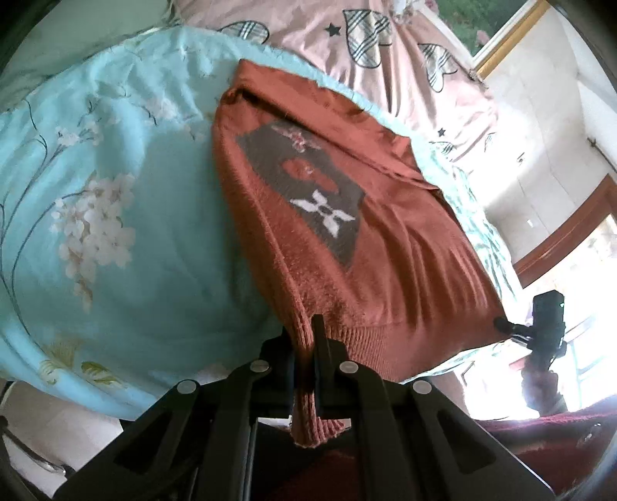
Is the distance from the camera to the rust-orange knit sweater at 386,270 greater than the distance to the spot at pixel 362,334? True or false?
True
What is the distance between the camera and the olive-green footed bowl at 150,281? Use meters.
No olive-green footed bowl in this image
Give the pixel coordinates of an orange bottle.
Not in view
